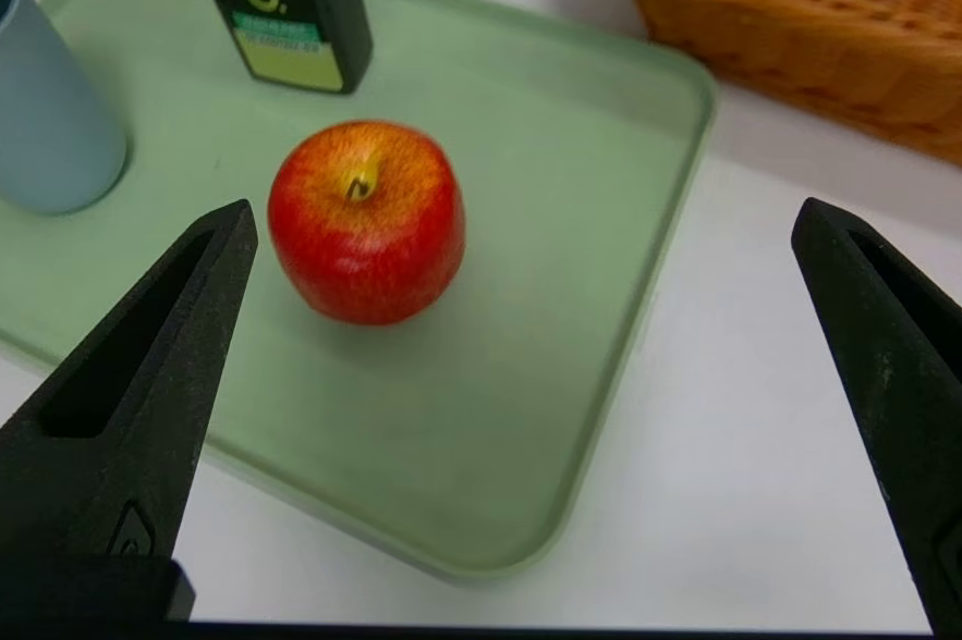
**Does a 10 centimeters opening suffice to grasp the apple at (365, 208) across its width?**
yes

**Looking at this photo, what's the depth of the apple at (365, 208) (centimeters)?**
25.3 centimeters

